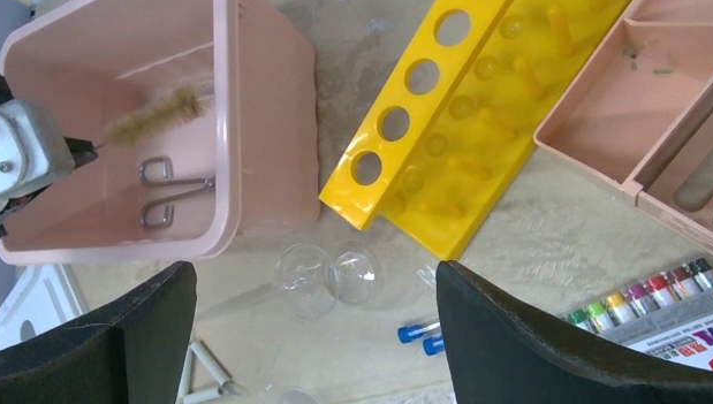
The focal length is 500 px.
In this picture, how far from the camera is the point at (190, 157)? Roughly is fine.
51 centimetres
Relative to the point at (448, 222), how far back does the point at (118, 44) sit? Roughly is fine.
8 centimetres
The point at (456, 371) or the point at (253, 244): which one is farther away from the camera?
the point at (253, 244)
